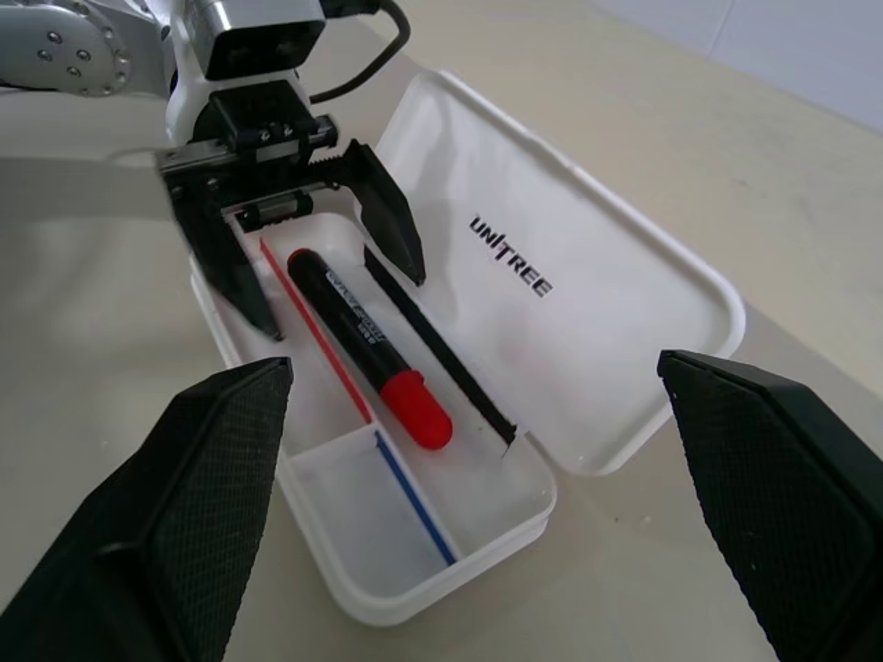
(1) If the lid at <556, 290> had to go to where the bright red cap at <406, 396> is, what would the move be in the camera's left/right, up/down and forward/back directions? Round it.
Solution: Left 6 centimeters; down 5 centimeters; forward 0 centimeters
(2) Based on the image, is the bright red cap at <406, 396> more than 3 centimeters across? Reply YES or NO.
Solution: NO
